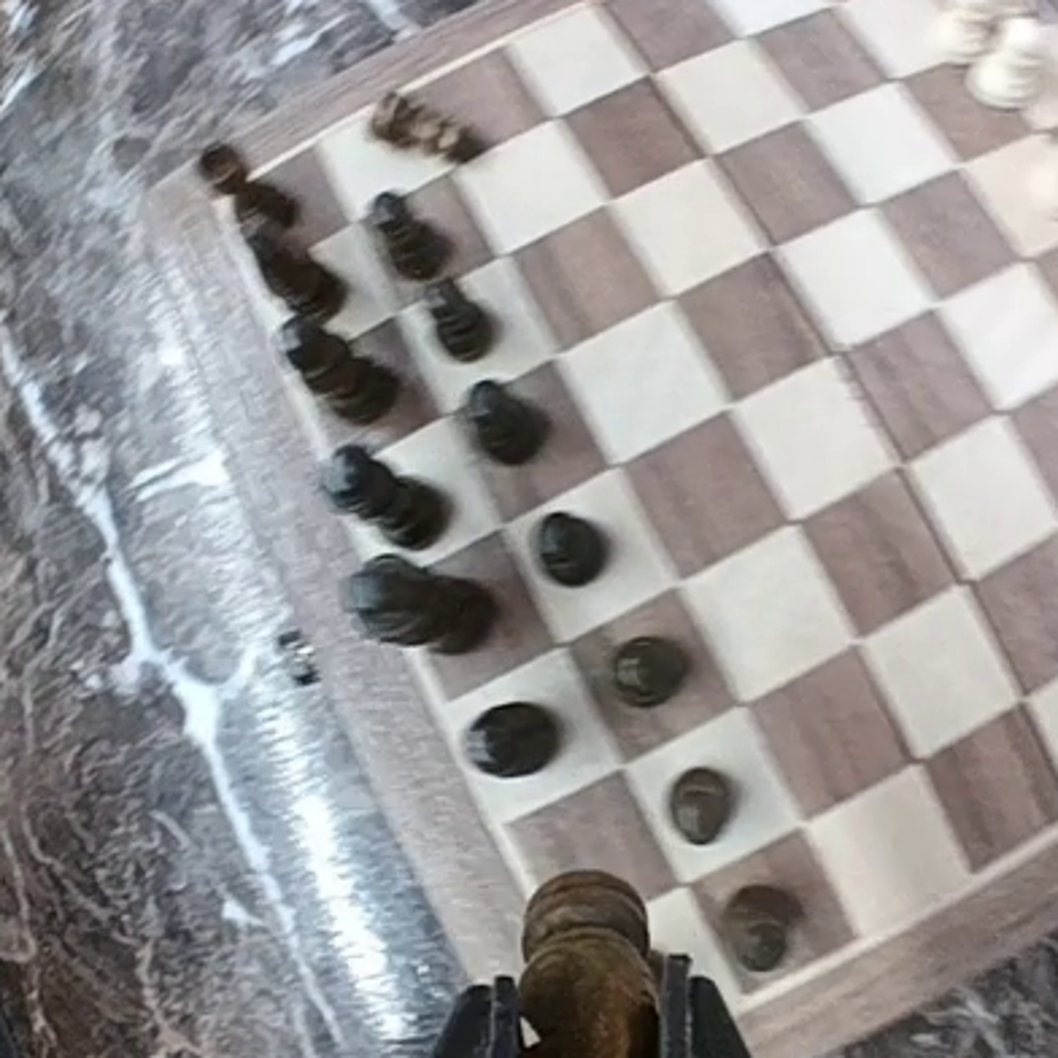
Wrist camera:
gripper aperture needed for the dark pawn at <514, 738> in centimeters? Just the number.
2.1
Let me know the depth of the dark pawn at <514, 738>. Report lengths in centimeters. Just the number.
19.7
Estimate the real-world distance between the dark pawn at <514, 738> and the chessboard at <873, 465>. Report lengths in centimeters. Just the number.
10.2
